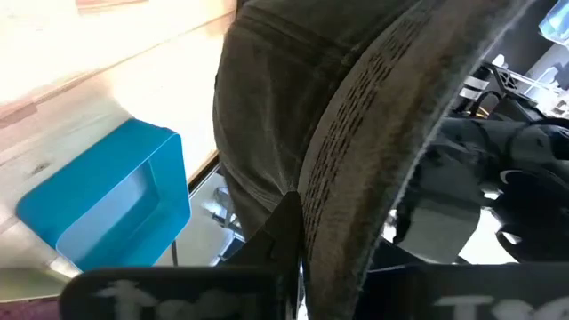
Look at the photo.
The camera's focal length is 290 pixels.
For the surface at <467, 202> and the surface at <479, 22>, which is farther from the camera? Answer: The surface at <467, 202>, by depth.
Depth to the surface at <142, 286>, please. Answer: Close to 3.4 cm.
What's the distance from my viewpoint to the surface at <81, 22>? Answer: Roughly 26.3 cm.
